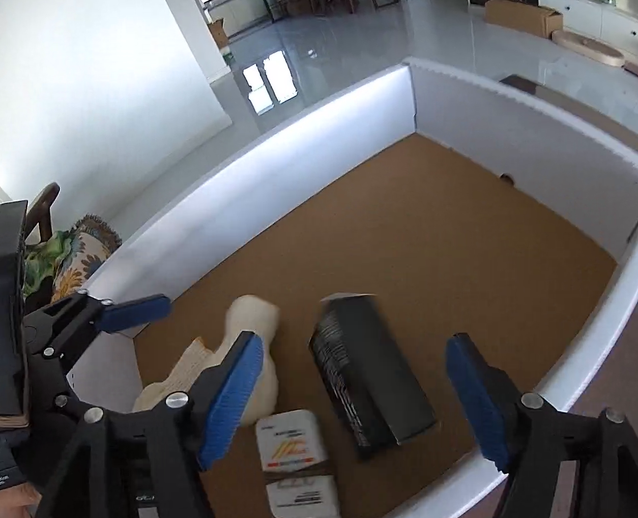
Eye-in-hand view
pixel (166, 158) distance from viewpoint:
1.71m.
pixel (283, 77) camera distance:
2.20m.
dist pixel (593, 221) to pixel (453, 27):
2.77m.
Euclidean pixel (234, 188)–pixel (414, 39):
2.50m.
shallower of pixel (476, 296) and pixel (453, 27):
Pixel (476, 296).
